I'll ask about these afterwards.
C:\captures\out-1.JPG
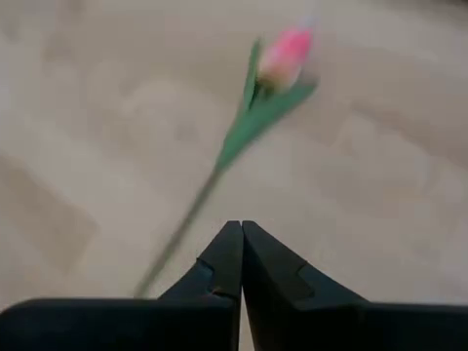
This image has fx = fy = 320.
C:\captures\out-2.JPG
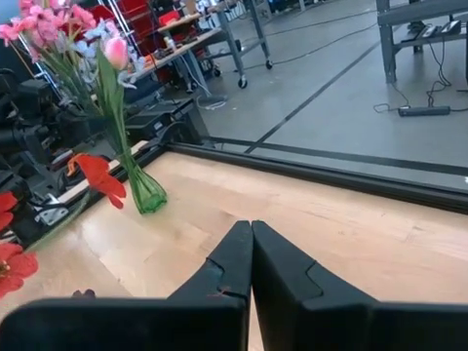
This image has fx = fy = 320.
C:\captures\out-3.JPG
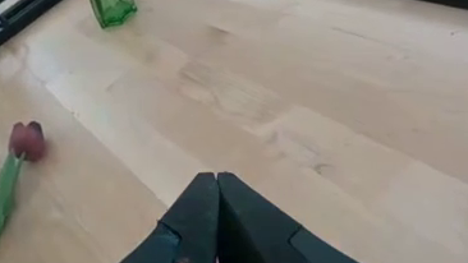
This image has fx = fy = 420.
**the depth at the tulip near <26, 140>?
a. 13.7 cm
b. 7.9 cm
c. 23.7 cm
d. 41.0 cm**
d.

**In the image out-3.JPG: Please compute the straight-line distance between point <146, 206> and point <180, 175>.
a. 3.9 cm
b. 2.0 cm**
a.

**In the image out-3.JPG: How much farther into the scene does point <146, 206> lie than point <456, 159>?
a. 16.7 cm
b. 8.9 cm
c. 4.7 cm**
c.

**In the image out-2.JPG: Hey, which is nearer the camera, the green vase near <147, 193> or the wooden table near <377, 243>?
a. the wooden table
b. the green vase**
a.

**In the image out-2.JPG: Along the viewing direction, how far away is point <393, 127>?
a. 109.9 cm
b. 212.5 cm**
b.

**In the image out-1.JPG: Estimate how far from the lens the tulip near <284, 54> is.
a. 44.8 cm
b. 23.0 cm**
b.

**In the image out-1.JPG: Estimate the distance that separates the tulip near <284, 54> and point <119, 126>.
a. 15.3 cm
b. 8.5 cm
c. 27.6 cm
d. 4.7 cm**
a.

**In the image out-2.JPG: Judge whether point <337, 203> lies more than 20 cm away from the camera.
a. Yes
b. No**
a.

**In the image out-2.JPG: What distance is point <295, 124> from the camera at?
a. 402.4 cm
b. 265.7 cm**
b.

